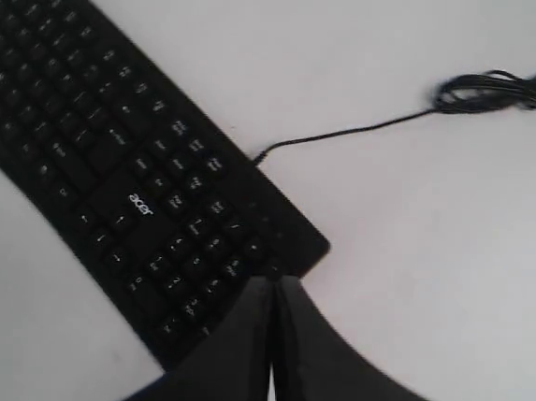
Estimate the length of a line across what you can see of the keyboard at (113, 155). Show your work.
True size ≈ 13.6 cm
Edges: (43, 214), (185, 96)
Size in pixels = √((185 − 43)² + (214 − 96)²) = 185 px
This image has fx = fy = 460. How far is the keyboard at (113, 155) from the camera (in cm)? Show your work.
Depth = focal length × true size / size in pixels = 460 × 13.6 / 185 = 33.8 cm
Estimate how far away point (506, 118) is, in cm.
32.7
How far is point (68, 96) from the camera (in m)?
0.349
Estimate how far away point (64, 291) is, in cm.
34.2
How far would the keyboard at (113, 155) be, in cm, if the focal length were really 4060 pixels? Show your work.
Depth = focal length × true size / size in pixels = 4060 × 13.6 / 185 = 298.5 cm
